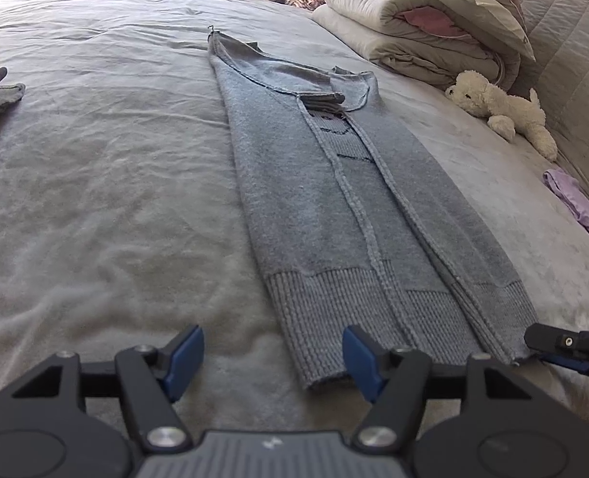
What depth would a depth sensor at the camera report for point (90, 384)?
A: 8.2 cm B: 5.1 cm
A
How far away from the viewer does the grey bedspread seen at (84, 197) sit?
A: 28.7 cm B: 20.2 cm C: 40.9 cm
B
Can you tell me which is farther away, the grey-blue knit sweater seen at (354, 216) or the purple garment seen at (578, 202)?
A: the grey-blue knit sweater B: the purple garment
B
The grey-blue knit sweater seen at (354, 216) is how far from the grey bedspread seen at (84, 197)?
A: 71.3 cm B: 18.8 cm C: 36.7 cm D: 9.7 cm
B
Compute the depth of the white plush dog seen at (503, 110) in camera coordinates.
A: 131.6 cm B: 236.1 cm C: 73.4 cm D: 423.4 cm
C
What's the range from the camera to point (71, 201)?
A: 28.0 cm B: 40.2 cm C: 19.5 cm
C
